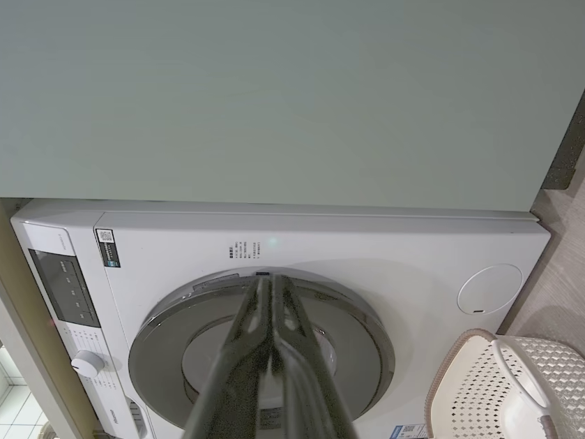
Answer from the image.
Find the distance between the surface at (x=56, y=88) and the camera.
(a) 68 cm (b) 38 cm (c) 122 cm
(b)
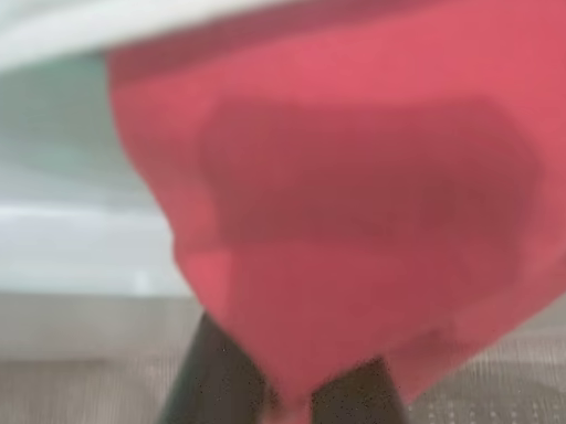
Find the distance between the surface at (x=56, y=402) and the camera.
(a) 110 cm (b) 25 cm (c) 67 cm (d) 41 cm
(d)
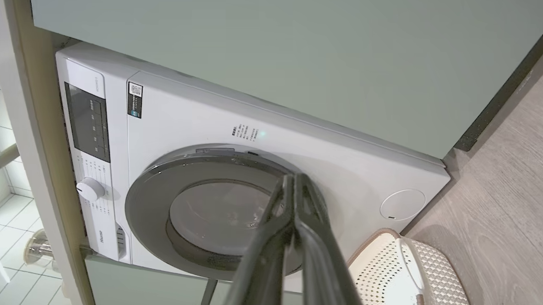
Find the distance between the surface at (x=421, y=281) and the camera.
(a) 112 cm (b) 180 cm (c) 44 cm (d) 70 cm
(c)
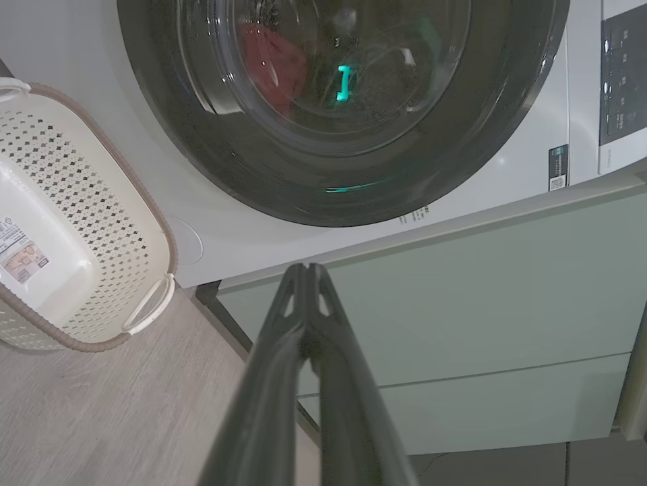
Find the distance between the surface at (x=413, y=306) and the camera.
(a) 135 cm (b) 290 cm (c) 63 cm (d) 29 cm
(c)
